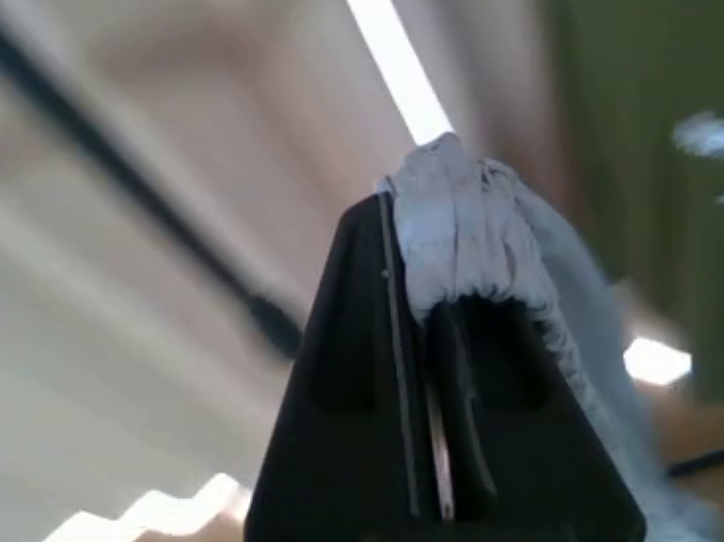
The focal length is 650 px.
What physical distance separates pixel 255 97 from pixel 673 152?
32.5 cm

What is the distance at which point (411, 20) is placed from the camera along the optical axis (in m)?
0.50

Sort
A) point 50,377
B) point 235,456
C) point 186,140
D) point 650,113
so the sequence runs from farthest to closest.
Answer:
1. point 235,456
2. point 50,377
3. point 186,140
4. point 650,113

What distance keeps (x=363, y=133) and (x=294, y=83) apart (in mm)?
88

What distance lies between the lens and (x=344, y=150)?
60.3 centimetres

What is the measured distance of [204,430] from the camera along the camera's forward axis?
1.04 metres

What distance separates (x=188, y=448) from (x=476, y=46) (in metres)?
0.83

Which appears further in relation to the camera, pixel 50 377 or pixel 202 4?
pixel 50 377

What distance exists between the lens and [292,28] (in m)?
0.49

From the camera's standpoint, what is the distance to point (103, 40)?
0.47 meters

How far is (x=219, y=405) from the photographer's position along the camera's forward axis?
3.208 feet

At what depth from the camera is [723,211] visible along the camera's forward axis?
0.43 m

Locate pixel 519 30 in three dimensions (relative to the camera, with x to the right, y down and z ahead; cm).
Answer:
(13.1, -20.1, 52.8)

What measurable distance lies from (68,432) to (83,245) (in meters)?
0.44

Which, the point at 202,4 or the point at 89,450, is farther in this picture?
the point at 89,450

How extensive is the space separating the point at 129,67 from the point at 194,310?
13.71 inches

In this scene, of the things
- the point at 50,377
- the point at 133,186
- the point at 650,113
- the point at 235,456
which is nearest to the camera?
the point at 133,186

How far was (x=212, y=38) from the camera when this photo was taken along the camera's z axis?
0.49 m

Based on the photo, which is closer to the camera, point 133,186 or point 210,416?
point 133,186

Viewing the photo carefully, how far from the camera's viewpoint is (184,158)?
57.2 centimetres

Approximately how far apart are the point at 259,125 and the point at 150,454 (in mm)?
718

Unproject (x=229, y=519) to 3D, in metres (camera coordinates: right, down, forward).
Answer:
(-0.271, 0.505, 1.314)

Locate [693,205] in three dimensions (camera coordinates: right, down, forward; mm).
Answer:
(229, -45, 444)
